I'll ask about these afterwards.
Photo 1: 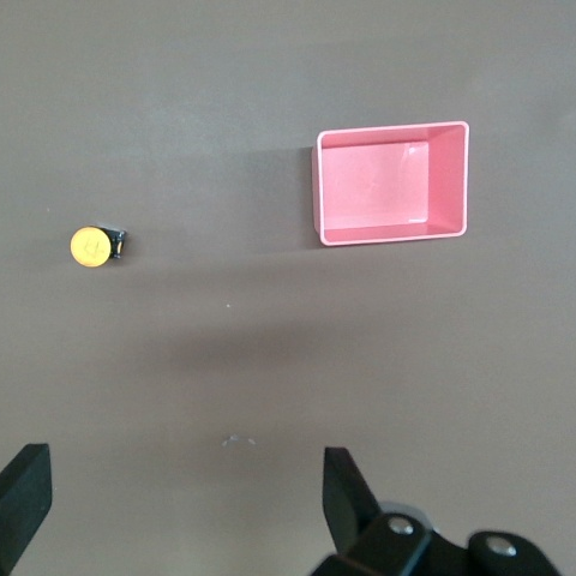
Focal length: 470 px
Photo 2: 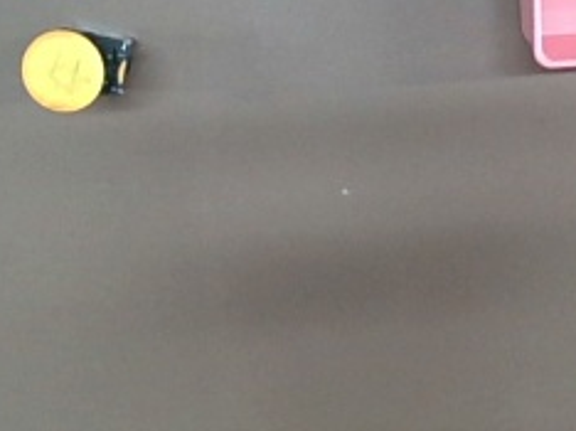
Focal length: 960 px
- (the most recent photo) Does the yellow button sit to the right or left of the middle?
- left
